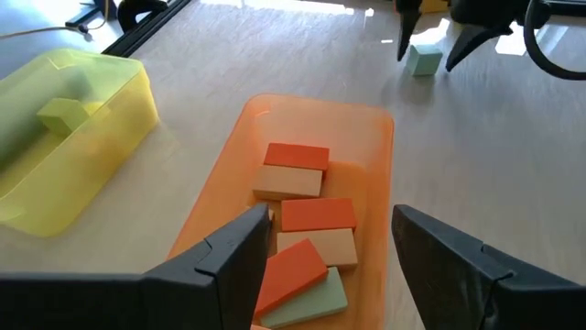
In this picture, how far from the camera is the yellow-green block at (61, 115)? The yellow-green block at (61, 115) appears at a camera distance of 12 in.
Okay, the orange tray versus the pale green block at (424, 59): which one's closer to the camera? Between the orange tray and the pale green block at (424, 59), the one more in the foreground is the orange tray.
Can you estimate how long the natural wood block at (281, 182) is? The physical length of the natural wood block at (281, 182) comes to roughly 2 in.
